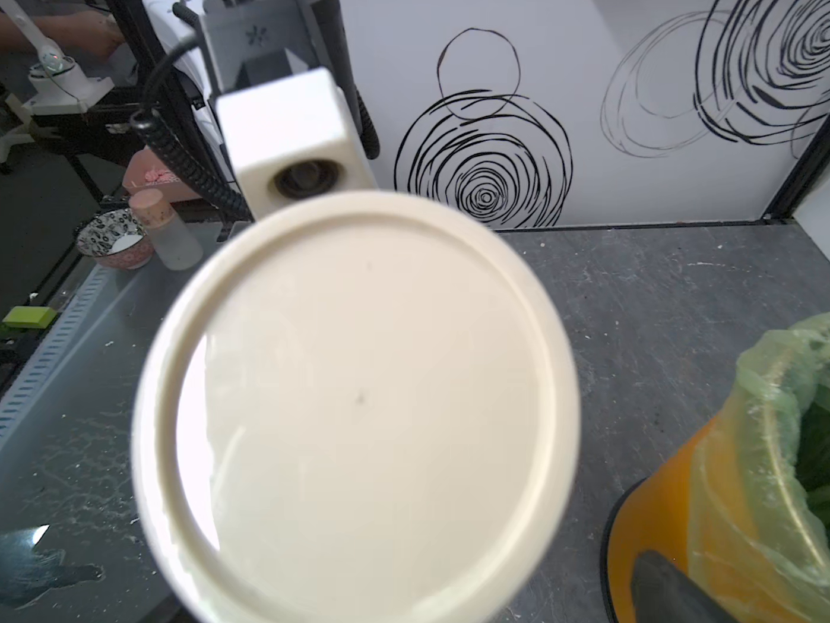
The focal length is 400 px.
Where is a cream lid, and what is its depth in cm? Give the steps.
Position in the image: (357, 412)
Endpoints: (133, 433), (578, 433)
Size in the image = 578 − 133 = 445 px
Real size ≈ 7.6 cm
Depth = focal length × real size / size in the image = 400 × 7.6 / 445 = 6.8 cm
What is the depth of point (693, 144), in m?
0.658
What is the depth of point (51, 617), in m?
0.390
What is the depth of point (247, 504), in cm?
6.6
